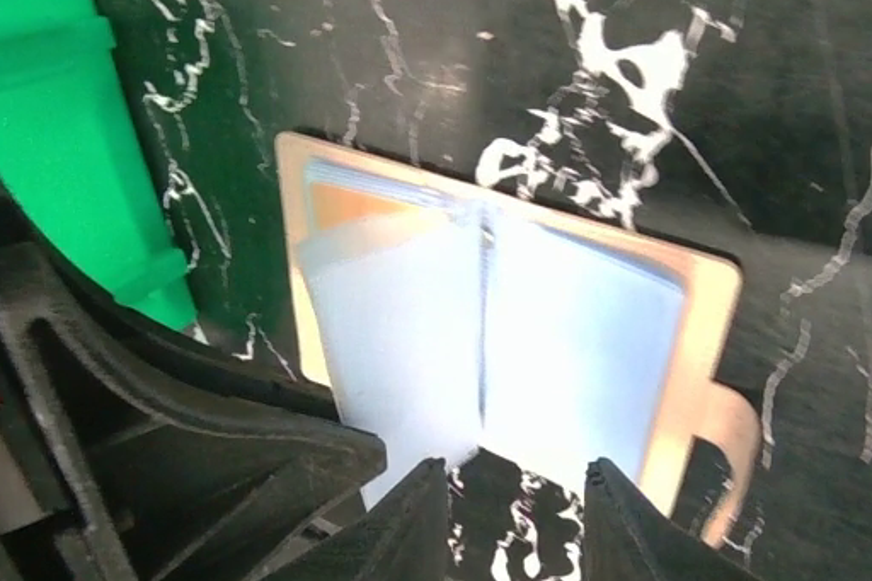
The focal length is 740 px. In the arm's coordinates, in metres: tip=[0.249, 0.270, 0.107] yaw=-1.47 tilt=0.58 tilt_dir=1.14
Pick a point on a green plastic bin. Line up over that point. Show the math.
Green plastic bin: pixel (7, 104)
Where the gripper would land: (656, 298)
Error right in the picture ≈ -0.208 m
Error up in the picture ≈ 0.041 m
Picture right, in the arm's axes = (cos(yaw), sin(yaw)) = (cos(-1.47), sin(-1.47)) = (0.101, -0.995)
Picture up, in the arm's axes = (-sin(yaw), cos(yaw)) = (0.995, 0.101)
Move = error right · picture right + error up · picture up = -0.208 · (0.101, -0.995) + 0.041 · (0.995, 0.101) = (0.020, 0.211) m
New position = tip + move = (0.249, 0.270) + (0.020, 0.211) = (0.269, 0.481) m
Length of the move = √(0.020² + 0.211²) = 0.212 m
Lined up already (within 0.02 m)? 0.212 ≥ 0.02, so no
